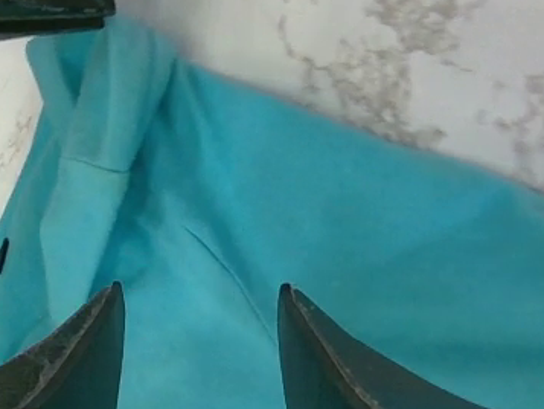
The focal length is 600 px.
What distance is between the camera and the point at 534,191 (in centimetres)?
17.6

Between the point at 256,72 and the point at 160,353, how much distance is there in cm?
11.3

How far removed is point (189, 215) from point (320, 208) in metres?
0.049

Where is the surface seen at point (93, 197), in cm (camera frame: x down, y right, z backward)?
(-0.3, -6.6, -21.4)

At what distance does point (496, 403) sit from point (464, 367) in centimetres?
1.3

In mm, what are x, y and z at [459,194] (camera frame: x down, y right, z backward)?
(-3, 55, -184)

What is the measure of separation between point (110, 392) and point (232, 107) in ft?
0.406

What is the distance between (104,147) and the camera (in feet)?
0.685

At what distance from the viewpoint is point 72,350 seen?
0.325ft

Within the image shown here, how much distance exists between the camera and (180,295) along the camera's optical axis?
0.224 m

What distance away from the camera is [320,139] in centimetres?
20.6

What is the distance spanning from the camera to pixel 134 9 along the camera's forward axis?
0.259 m

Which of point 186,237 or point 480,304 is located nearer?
point 480,304

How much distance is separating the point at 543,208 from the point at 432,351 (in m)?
0.052

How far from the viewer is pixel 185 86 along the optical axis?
0.226m

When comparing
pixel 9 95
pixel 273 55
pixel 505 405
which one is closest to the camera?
pixel 505 405

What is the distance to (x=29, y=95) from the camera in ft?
0.943

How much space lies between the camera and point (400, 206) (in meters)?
0.192

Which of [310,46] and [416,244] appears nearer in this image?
[416,244]

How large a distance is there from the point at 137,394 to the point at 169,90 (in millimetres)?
117

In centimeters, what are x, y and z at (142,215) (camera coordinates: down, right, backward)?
(0.5, -5.1, -23.2)

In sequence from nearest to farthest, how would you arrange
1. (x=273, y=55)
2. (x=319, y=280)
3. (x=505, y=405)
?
(x=505, y=405) → (x=319, y=280) → (x=273, y=55)

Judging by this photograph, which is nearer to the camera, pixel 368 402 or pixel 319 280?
pixel 368 402
